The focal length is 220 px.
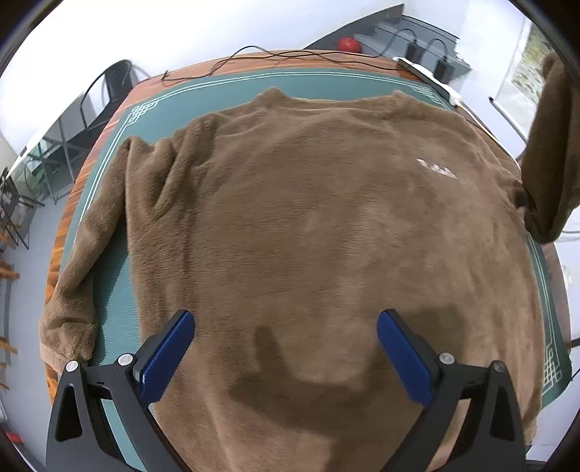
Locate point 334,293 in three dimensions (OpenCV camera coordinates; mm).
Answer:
(38, 36, 170)

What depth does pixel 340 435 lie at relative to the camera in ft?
0.401

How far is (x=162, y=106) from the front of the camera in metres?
0.331

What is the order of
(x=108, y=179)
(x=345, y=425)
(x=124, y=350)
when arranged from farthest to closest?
(x=108, y=179) → (x=124, y=350) → (x=345, y=425)

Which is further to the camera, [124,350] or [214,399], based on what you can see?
[124,350]

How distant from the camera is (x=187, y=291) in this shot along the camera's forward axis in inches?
6.66

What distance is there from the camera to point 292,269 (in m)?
0.179

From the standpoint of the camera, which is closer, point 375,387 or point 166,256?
point 375,387

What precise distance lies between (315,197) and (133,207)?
0.177 m

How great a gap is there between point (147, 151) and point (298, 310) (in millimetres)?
235

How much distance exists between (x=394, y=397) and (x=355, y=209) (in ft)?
0.559

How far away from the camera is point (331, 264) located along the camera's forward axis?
18.0 centimetres

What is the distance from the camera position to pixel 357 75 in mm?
369

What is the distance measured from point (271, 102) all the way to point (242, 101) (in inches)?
3.19

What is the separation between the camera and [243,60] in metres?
0.423

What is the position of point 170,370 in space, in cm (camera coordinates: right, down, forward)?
(-5.0, 5.4, 7.7)

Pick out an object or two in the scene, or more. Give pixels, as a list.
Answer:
- white power strip [430, 78]
- red ball [349, 45]

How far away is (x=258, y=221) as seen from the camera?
0.645ft
